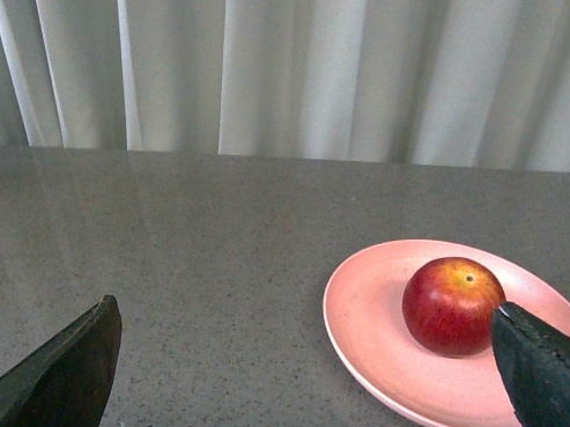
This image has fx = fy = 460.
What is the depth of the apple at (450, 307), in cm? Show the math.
Physical size ≈ 7.9 cm
Edge pixels: (434, 351), (468, 260)
Size in the image = √((468 - 434)² + (351 - 260)²) = 97 px
Depth = focal length · physical size / size in the image = 460 · 7.9 / 97 = 37.5 cm
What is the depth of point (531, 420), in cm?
8.7
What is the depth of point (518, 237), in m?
0.549
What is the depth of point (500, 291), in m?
0.359
